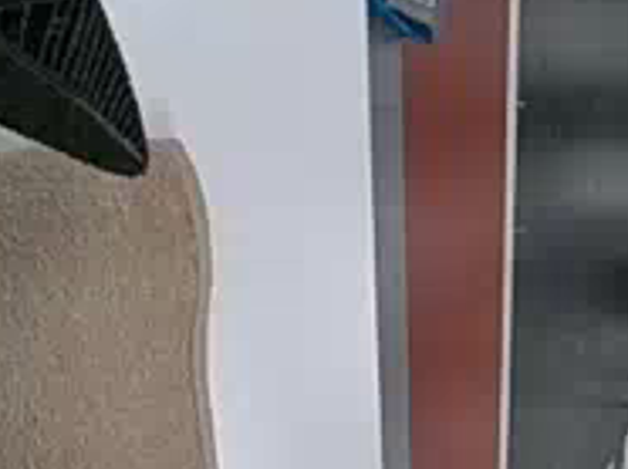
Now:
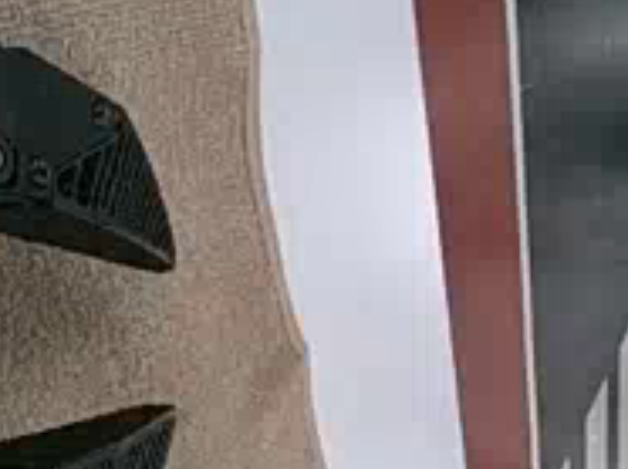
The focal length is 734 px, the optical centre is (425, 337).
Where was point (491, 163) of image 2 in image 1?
[479, 299]
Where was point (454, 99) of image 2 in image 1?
[448, 237]
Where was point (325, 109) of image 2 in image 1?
[275, 299]
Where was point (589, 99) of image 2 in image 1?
[580, 247]
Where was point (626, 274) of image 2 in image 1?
[608, 417]
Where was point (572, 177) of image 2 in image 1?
[559, 317]
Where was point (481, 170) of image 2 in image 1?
[469, 305]
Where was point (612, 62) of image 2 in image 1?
[606, 214]
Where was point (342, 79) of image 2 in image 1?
[294, 273]
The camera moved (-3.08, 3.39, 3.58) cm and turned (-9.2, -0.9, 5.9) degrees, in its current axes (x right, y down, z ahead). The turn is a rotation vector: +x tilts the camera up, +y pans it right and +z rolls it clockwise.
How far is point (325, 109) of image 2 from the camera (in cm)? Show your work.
In image 1: (275, 299)
Lens distortion: small
Without the rotation = (275, 299) rotated by (9.2, 0.9, -5.9) degrees = (275, 195)
Parallax in y = 195 - 109 = 86 px
Pixels from centre = 195 - 337 = -142 px
Depth = (focal length * move down - pixels from centre * move ahead) / parallax = (734 * 3.39 - (-142) * 3.58) / 86 = (2488.26 - (-508.36)) / 86 = 2996.62 / 86 = 34.8 cm
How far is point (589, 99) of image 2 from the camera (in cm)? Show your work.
In image 1: (580, 247)
Lens distortion: small
Without the rotation = (580, 247) rotated by (9.2, 0.9, -5.9) degrees = (581, 107)
Parallax in x = 581 - 589 = -8 px, too small to triangulate
Depth ~ 394.6 cm
